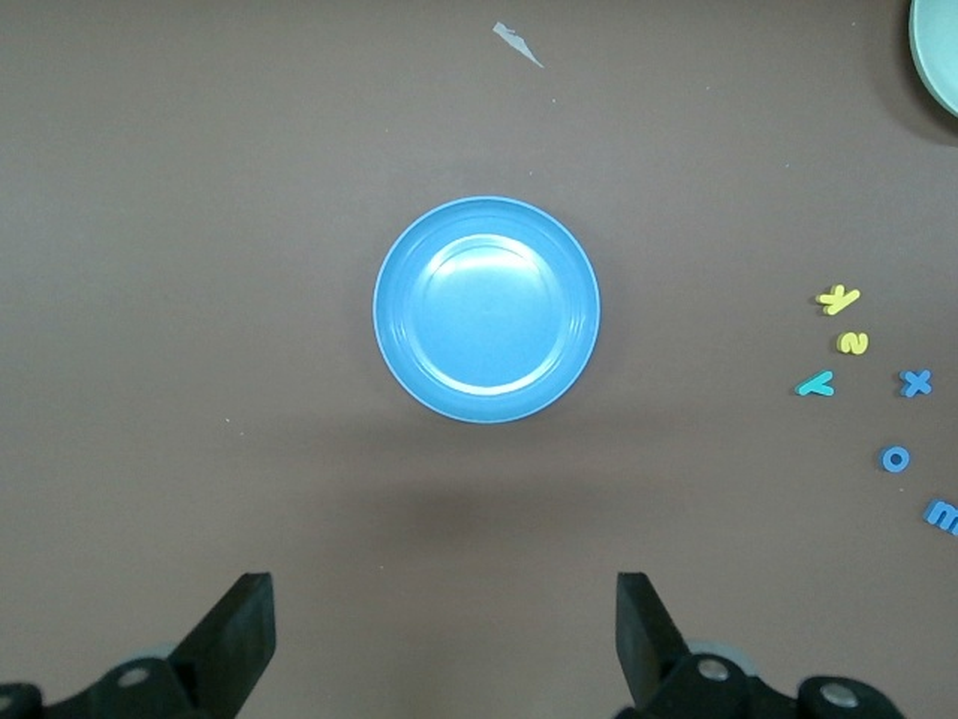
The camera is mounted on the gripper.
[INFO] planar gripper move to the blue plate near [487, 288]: 0.5 in right, 3.9 in up.
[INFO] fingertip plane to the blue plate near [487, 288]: 14.4 in.
